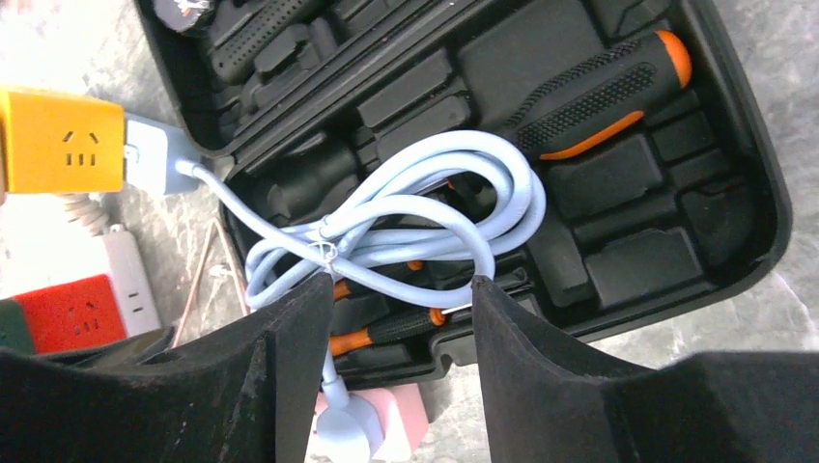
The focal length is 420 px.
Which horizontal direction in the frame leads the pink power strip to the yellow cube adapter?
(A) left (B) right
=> (A)
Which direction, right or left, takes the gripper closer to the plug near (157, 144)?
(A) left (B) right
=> (A)
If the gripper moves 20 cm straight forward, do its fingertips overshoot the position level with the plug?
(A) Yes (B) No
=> (A)
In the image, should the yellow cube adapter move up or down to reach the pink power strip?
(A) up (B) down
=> (B)
